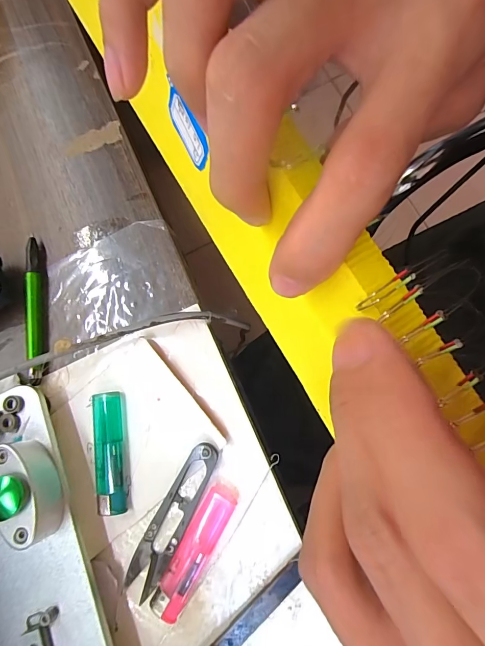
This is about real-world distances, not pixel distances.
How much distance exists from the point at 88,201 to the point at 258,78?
26.0 centimetres

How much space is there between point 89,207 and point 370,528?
0.985ft

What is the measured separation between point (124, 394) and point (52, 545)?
0.098 meters

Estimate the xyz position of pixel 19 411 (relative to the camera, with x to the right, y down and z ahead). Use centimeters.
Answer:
(-14.9, 5.9, 24.3)

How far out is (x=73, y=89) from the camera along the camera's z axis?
0.321m

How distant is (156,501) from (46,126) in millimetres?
320

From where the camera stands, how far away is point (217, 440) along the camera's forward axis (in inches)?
9.48

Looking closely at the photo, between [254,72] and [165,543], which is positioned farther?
[165,543]

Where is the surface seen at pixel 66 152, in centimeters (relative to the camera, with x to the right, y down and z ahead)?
(-15.0, -14.5, 30.9)

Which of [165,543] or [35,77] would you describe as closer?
[165,543]

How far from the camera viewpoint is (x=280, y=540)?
227 millimetres

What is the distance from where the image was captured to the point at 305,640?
0.702 feet

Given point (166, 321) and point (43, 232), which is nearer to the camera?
point (166, 321)

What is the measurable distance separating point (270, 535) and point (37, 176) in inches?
13.06

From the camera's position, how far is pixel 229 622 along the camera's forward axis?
21.8 centimetres

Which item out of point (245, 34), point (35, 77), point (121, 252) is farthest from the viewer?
point (35, 77)

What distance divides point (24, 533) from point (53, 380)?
101 millimetres

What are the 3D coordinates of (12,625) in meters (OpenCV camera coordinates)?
(-0.136, 0.179, 0.215)

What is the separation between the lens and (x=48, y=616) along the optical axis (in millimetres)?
210

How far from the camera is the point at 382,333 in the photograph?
8.1 cm

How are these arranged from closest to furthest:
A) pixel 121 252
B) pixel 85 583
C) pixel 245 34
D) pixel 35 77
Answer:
pixel 245 34 < pixel 85 583 < pixel 121 252 < pixel 35 77

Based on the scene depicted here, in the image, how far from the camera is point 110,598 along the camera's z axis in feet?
0.754

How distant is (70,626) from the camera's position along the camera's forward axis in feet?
0.690
